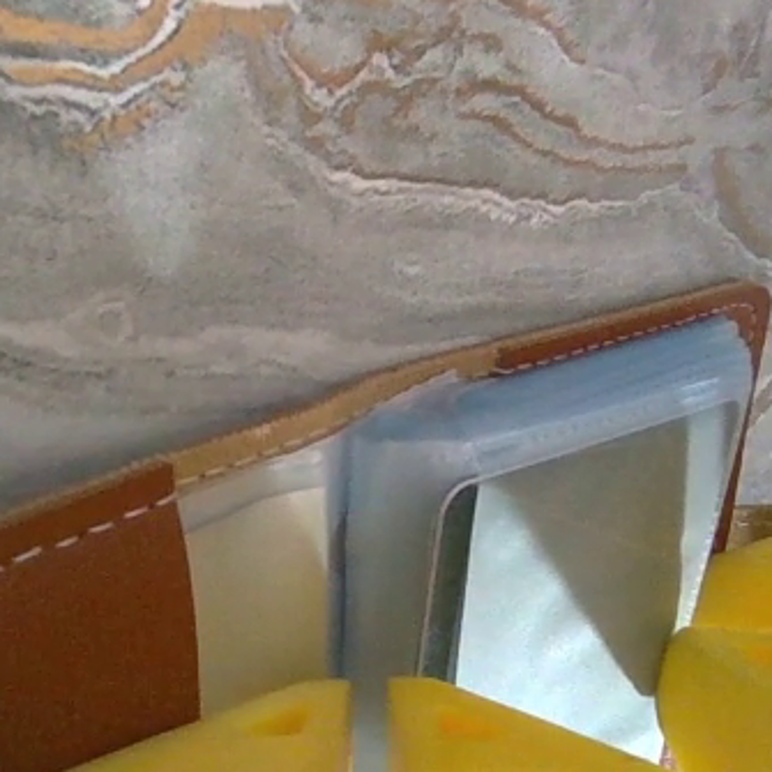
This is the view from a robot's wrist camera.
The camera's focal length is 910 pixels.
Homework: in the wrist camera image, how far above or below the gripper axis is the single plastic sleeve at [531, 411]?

Up 2.8 cm.

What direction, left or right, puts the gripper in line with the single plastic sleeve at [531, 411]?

Right.

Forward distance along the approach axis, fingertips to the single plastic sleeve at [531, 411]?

About 1.8 cm.

